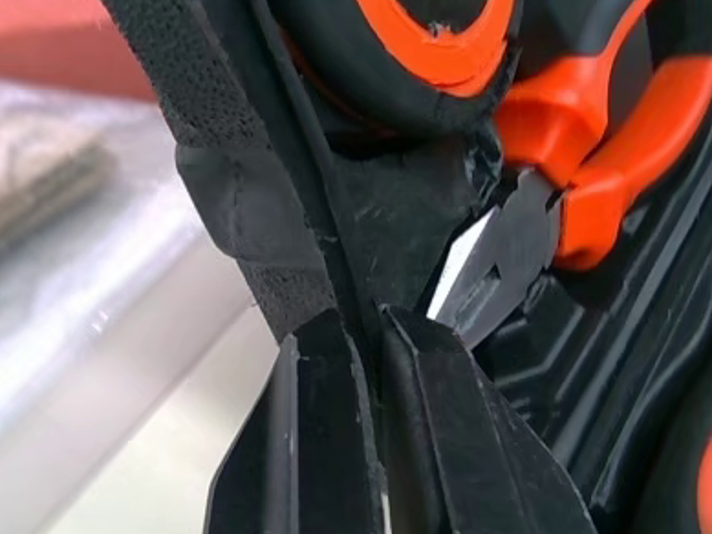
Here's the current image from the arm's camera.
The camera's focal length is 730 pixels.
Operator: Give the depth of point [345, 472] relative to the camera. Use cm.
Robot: 6.3 cm
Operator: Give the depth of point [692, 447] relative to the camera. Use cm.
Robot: 13.7 cm
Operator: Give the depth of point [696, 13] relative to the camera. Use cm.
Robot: 18.1 cm
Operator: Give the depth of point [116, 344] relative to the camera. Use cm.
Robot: 23.3 cm
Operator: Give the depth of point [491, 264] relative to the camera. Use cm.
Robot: 12.9 cm
